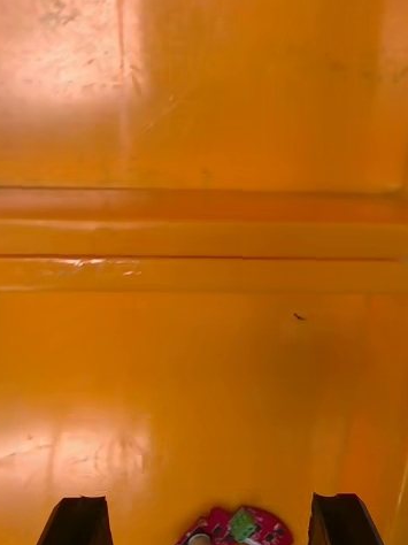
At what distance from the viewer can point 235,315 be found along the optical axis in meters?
0.265

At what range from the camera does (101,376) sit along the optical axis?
271mm

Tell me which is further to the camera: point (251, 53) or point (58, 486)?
point (58, 486)

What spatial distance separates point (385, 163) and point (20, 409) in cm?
25.7

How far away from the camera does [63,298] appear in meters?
0.256

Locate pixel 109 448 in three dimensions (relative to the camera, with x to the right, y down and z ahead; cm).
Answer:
(-6.1, 11.4, 28.5)

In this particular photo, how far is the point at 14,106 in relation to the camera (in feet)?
0.749

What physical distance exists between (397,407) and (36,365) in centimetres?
20.6

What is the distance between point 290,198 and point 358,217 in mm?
52

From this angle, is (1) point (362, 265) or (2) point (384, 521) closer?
(1) point (362, 265)

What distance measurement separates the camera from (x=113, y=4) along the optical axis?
0.218 m

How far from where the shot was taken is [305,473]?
0.986ft

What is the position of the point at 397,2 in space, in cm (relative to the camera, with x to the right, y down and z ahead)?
(9.4, -13.2, 22.4)

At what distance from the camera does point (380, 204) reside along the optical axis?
0.232 m

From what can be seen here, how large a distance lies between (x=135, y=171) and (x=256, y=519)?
245mm

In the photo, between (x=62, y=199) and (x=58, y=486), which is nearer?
(x=62, y=199)

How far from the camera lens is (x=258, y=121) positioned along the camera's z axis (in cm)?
23.7

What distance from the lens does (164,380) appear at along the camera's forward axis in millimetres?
274

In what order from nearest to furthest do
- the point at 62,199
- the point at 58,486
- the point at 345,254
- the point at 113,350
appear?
the point at 345,254 < the point at 62,199 < the point at 113,350 < the point at 58,486

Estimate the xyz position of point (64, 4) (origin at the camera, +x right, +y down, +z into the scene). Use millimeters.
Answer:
(-65, -125, 217)

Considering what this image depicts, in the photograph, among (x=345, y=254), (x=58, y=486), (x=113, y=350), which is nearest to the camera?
(x=345, y=254)

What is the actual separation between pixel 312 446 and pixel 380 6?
0.257 metres

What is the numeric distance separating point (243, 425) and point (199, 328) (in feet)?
0.246
